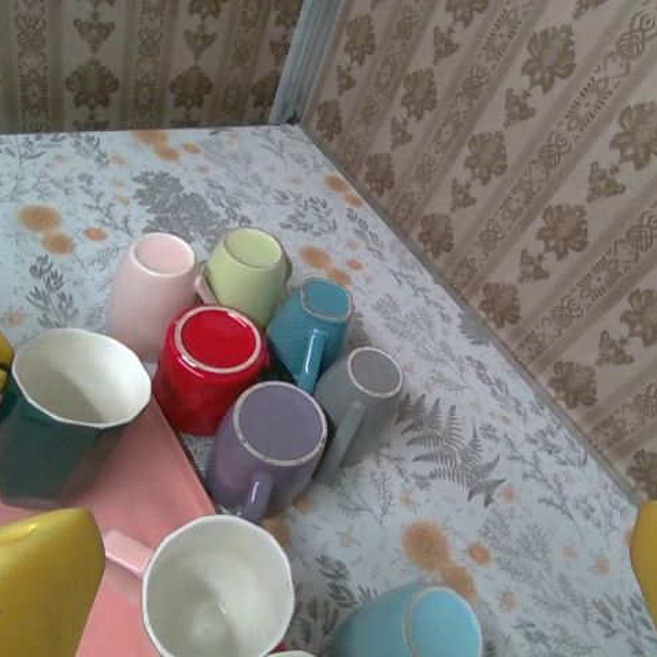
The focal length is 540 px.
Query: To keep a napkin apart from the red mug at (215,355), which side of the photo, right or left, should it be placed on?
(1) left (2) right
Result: 2
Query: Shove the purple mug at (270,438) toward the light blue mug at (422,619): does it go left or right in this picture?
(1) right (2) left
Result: 1
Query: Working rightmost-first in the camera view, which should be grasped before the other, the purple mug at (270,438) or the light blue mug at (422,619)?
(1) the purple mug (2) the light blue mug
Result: 2
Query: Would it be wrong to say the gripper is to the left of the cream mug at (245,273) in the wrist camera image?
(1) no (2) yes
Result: 2
